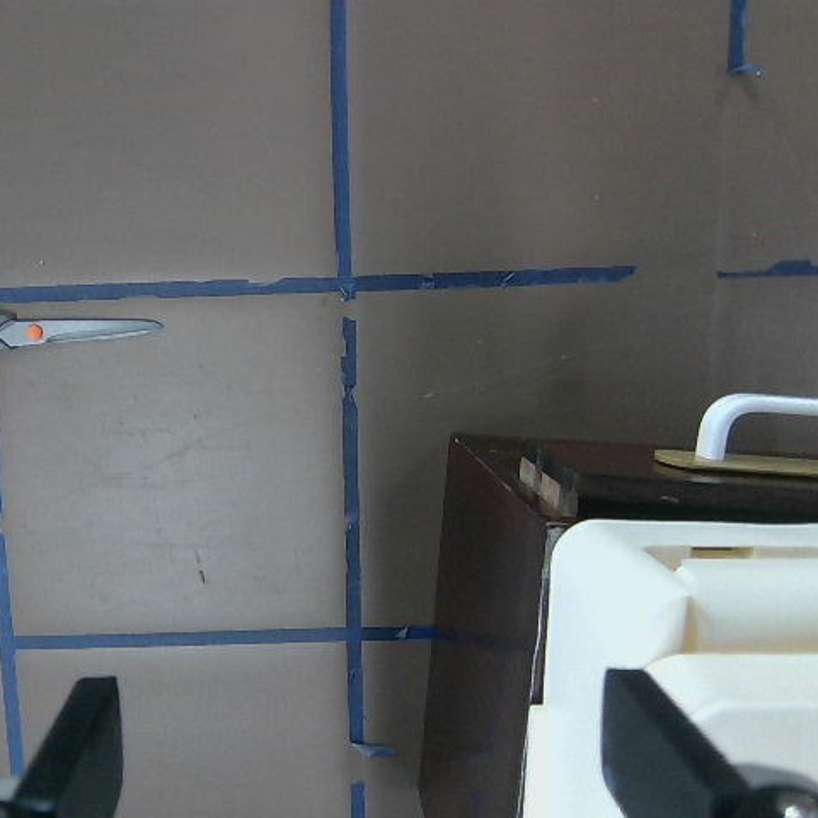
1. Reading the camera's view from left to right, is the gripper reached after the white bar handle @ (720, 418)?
No.
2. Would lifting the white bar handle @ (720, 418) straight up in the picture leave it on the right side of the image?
Yes.
